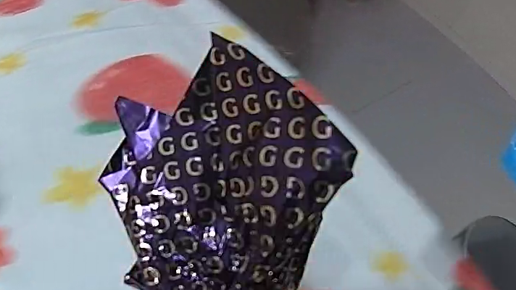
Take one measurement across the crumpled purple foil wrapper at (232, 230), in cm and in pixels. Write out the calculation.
Physical size ≈ 5.5 cm
Endpoints: (101, 175), (306, 262)
Apparent size = √((306 − 101)² + (262 − 175)²) = 223 px
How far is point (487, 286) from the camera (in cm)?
22.9
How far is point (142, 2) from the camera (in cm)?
33.2
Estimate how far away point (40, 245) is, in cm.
21.9
